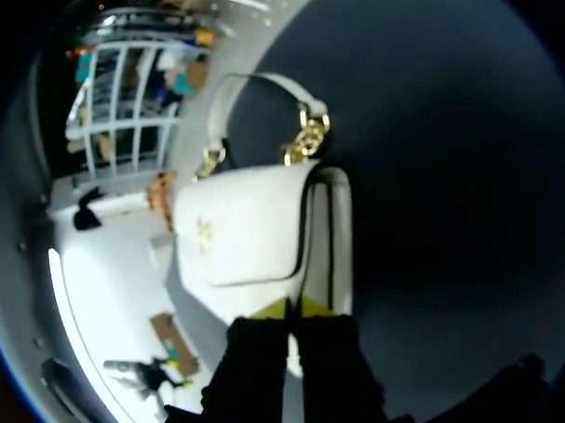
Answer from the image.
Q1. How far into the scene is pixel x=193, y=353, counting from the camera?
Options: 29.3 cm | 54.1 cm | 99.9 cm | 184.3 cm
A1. 184.3 cm

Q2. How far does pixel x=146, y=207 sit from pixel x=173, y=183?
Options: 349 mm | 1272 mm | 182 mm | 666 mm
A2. 666 mm

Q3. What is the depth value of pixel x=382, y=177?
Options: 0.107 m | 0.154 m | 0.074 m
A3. 0.107 m

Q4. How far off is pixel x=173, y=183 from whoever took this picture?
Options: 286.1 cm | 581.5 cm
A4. 286.1 cm

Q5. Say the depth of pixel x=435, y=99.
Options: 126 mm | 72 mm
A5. 72 mm

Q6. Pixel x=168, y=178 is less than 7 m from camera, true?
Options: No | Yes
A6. Yes

